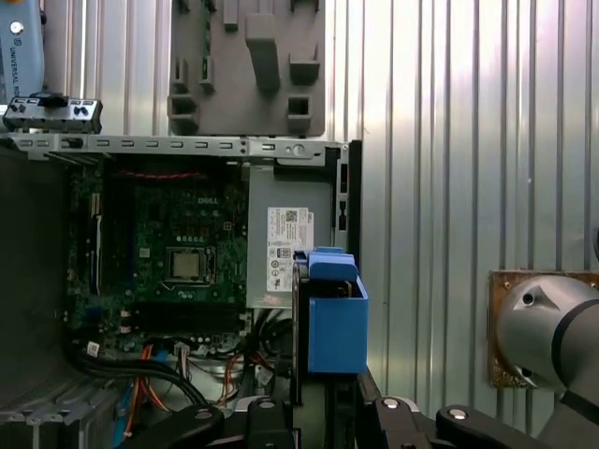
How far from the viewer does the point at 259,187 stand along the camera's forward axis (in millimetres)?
343

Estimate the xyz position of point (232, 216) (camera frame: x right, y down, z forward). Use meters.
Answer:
(-0.087, -0.016, 0.482)

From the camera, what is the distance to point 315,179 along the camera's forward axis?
343mm

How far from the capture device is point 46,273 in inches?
17.25

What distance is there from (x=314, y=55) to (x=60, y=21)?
34.9 centimetres

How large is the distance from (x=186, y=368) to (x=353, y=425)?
358 millimetres

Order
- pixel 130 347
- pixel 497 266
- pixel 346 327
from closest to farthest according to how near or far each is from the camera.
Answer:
pixel 346 327
pixel 130 347
pixel 497 266

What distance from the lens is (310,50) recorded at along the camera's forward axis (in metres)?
0.497

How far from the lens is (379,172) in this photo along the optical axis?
19.83 inches

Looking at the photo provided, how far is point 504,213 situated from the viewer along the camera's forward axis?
506mm

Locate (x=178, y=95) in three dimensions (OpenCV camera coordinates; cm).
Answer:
(-15.0, -16.4, 45.4)

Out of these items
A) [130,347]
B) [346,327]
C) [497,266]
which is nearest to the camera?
[346,327]

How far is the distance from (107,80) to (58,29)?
97 millimetres

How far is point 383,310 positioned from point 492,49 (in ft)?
1.288

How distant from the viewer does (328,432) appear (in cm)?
12.7

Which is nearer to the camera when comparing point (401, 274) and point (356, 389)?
point (356, 389)

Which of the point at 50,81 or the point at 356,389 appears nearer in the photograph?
the point at 356,389

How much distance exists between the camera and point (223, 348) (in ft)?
1.570

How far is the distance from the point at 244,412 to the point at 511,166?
1.714 feet

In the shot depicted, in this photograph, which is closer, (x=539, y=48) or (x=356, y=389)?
(x=356, y=389)

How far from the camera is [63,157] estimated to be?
0.411 m

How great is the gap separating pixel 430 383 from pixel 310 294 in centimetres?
45.4

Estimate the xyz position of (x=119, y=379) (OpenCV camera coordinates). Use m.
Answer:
(-0.212, 0.177, 0.431)
